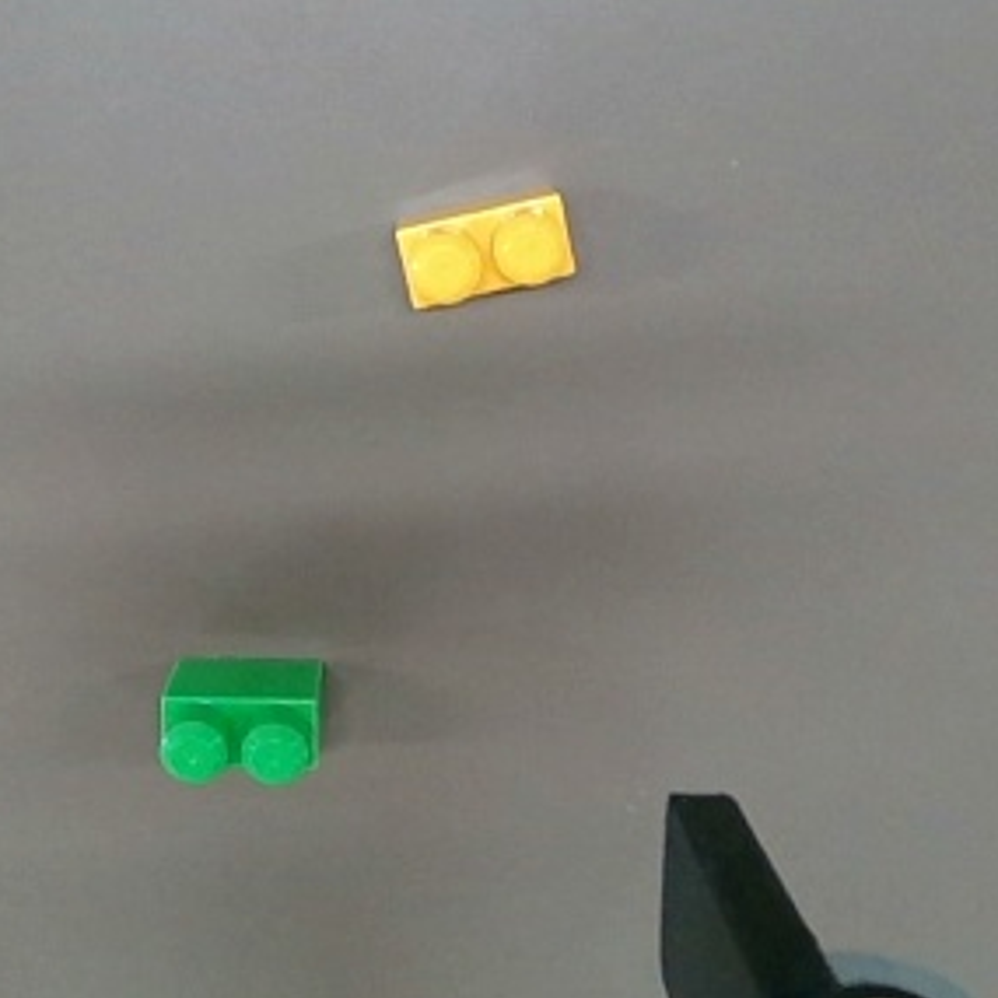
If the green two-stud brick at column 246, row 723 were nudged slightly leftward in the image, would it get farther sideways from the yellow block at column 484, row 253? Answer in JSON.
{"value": "yes"}

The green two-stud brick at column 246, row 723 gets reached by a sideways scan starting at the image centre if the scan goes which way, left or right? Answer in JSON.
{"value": "left"}

